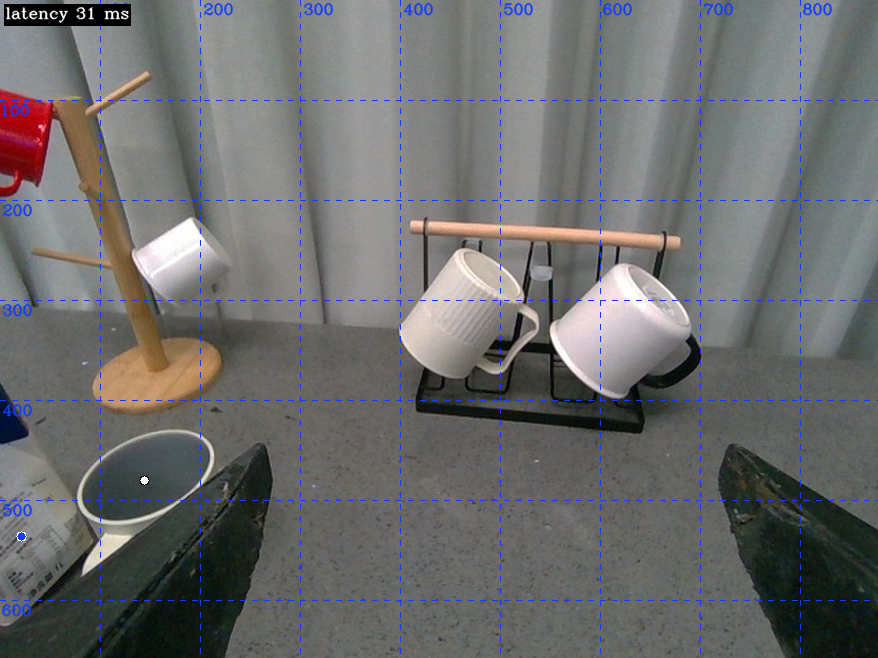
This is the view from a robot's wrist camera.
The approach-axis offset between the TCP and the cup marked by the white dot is 8 inches.
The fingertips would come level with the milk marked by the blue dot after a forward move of 6 inches.
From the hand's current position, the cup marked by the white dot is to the left.
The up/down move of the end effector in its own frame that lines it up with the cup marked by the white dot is 8 inches down.
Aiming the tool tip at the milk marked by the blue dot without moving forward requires 10 inches left and 8 inches down.
